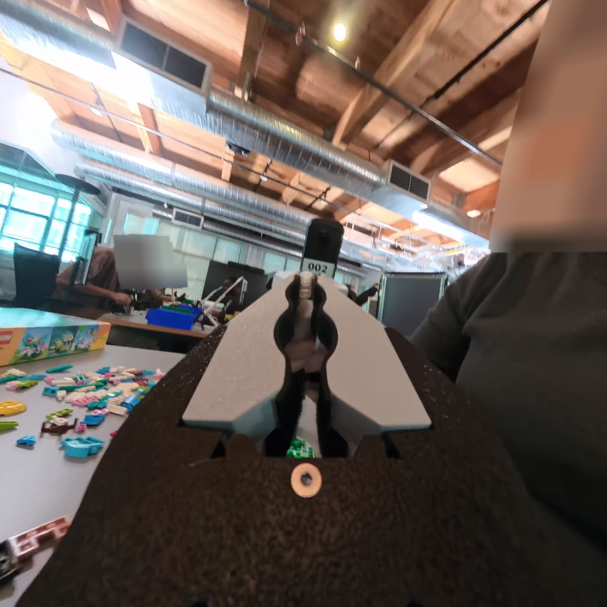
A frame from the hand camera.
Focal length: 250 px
Compute the depth of the spot at (x=256, y=362) in camera coordinates. In centimeters, please.

8.0

How far does the spot at (x=306, y=369) sit from the spot at (x=320, y=18)? In centimeters, please.

320.5

depth of the spot at (x=464, y=80)
In centimeters, please.

249.9

In terms of distance from the camera, does the spot at (x=320, y=18) exceed the spot at (x=10, y=322)? Yes or no?

yes

depth from camera for the spot at (x=306, y=369)
In centimeters, please.

25.8

Find the distance between the spot at (x=58, y=156) and the camera. In centimeters, please.

400.5

